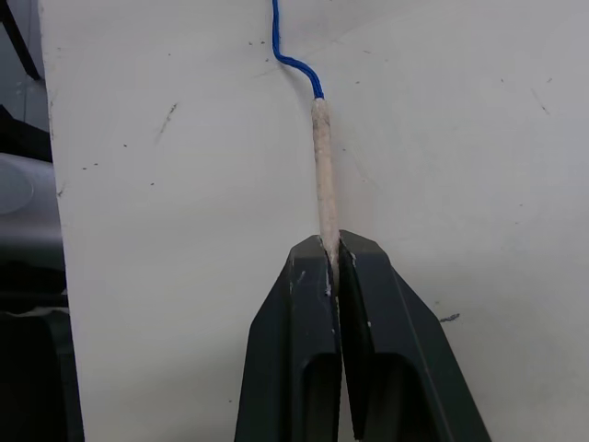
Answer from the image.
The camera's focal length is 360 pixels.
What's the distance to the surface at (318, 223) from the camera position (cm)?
The depth is 10.7 centimeters.

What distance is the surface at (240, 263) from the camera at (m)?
Approximately 0.109 meters.

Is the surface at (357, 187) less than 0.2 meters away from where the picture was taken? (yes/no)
Yes

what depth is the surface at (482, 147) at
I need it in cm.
It's 11.9 centimeters away.

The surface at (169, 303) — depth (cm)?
Its depth is about 10.8 centimeters.

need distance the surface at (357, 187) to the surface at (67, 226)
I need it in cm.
Looks like 9.8 centimeters.

